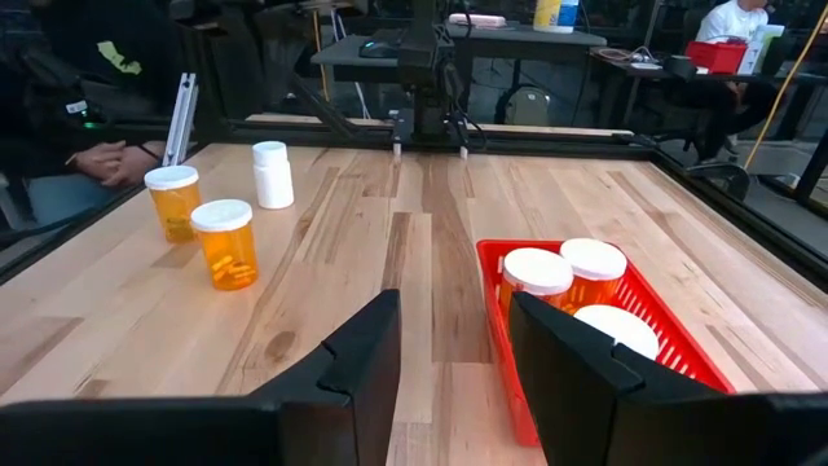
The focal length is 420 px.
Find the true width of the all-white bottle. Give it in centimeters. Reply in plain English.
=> About 3.8 cm across.
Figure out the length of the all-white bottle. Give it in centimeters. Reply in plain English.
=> Best guess, 7.6 cm.
